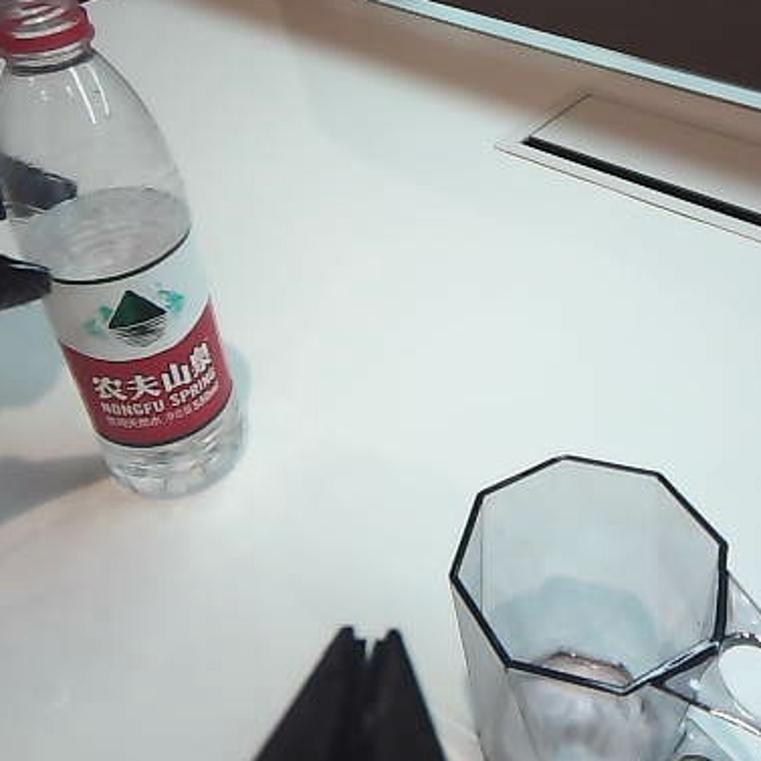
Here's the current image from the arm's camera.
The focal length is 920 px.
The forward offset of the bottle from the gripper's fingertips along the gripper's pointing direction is 22.1 centimeters.
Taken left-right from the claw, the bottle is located 11.9 centimeters left.
